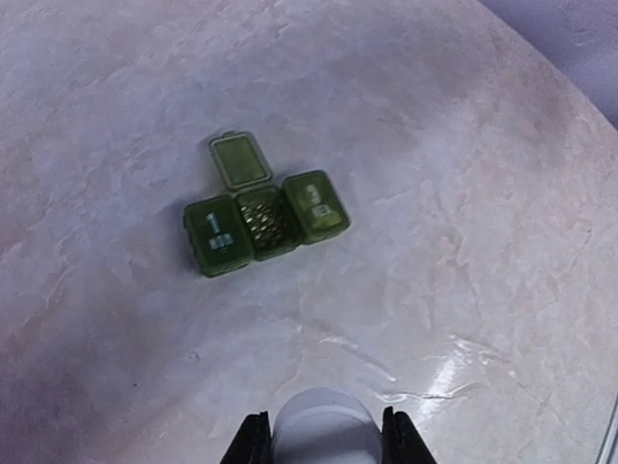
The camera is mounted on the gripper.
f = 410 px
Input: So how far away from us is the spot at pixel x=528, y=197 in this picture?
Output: 323 millimeters
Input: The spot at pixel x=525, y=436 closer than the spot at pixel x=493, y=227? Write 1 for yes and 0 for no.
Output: 1
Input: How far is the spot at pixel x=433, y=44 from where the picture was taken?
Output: 378 millimeters
